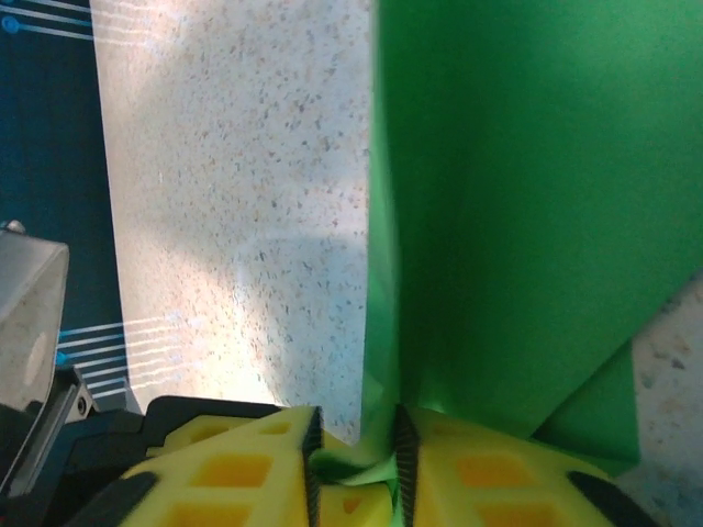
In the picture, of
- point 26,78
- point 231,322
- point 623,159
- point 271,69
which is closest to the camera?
point 623,159

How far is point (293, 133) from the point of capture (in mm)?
153

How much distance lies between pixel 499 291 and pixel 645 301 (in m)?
0.03

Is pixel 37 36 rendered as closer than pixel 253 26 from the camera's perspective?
No

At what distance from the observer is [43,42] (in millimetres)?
585

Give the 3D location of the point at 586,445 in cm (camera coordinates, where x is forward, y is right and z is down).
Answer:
(7.6, 4.1, 3.1)

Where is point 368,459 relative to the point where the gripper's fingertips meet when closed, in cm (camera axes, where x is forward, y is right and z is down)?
(0.3, 0.2, 0.8)

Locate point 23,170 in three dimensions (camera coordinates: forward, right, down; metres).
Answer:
(0.591, -0.458, -0.135)

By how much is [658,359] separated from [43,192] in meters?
0.74

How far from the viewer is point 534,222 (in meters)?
0.08

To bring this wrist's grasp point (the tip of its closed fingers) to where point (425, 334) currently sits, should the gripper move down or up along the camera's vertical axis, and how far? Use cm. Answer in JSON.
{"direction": "up", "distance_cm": 1.9}

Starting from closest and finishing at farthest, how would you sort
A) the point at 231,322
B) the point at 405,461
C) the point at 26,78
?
1. the point at 405,461
2. the point at 231,322
3. the point at 26,78

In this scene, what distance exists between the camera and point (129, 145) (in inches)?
17.17

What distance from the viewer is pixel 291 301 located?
0.17 m

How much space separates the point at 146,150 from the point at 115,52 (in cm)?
16.4

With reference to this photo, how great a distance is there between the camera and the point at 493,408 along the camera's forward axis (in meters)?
0.09

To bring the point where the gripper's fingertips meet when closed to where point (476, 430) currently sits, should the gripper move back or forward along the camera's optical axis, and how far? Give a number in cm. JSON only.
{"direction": "back", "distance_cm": 1.7}

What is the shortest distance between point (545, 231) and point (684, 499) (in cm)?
4.6

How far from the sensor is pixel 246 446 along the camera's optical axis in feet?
0.23

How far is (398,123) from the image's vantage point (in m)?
0.10

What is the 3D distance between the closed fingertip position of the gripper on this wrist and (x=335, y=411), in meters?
0.06

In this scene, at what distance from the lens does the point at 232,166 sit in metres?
0.21

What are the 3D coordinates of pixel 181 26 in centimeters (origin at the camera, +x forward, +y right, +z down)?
(24.7, -10.0, -14.0)

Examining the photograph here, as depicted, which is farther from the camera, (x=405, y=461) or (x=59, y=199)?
(x=59, y=199)

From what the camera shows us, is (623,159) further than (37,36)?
No

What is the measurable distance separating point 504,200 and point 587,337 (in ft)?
0.09

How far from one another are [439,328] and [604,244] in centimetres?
4.1
